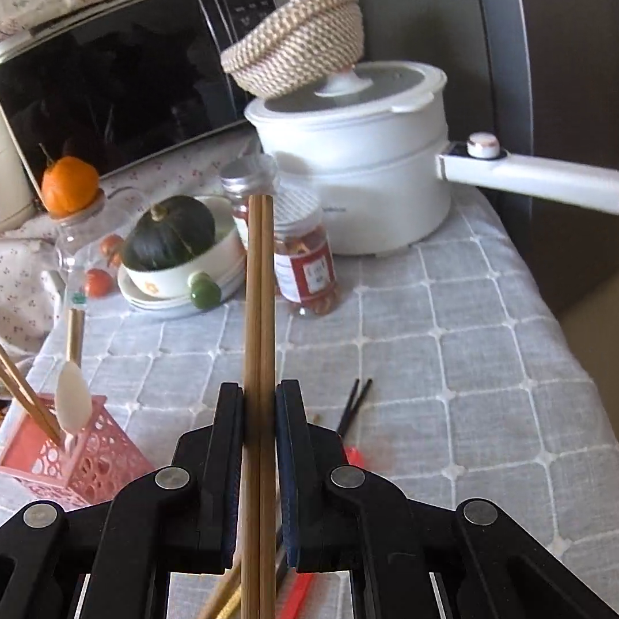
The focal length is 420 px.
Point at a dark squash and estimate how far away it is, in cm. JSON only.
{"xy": [176, 230], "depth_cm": 45.9}
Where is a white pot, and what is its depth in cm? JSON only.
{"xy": [361, 136], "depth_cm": 38.3}
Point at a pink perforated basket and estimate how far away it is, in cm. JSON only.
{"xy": [102, 461], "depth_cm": 26.4}
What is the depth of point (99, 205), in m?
0.538
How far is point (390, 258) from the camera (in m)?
0.471
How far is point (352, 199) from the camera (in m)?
0.429
